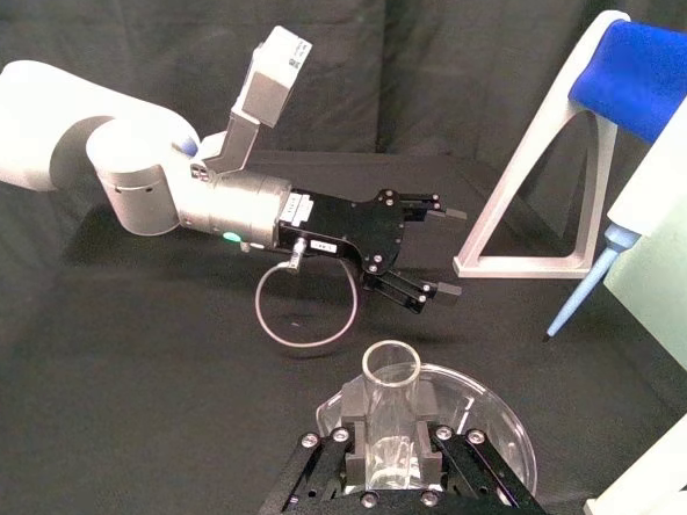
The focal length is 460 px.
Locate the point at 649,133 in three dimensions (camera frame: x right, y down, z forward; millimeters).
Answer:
(215, -87, 313)

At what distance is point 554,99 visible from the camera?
0.410 m

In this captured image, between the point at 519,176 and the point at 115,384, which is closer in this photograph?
the point at 115,384

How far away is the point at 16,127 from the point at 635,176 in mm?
440

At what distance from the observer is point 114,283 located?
0.458 metres

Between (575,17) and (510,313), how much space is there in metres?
0.507

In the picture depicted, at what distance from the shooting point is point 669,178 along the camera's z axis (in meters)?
0.266

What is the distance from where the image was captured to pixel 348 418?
14.2 centimetres

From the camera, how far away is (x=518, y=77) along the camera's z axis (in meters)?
0.736

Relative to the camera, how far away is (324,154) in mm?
772

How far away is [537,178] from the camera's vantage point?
2.754 feet

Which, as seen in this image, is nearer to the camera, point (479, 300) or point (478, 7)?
point (479, 300)

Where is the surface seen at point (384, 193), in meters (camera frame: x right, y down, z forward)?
(0.035, -0.055, 0.390)

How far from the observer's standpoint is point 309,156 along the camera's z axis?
76.8 centimetres

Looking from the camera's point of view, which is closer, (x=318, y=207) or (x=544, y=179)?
(x=318, y=207)

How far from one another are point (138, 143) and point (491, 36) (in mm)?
589

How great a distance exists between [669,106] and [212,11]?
59.1 cm
